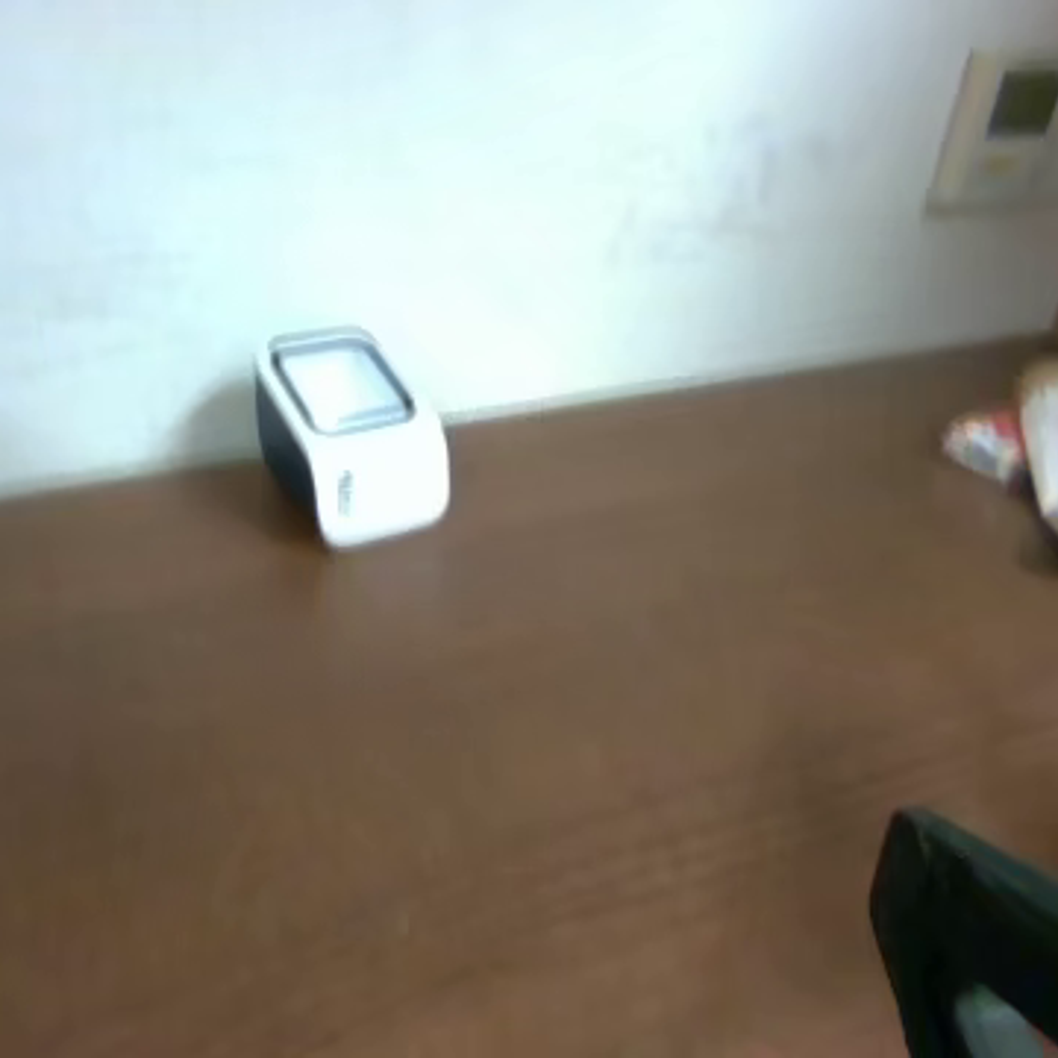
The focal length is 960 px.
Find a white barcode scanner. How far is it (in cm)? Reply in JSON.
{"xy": [354, 442], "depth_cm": 56.1}
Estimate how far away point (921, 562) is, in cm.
59.0
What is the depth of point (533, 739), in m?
0.445
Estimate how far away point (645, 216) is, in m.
0.726
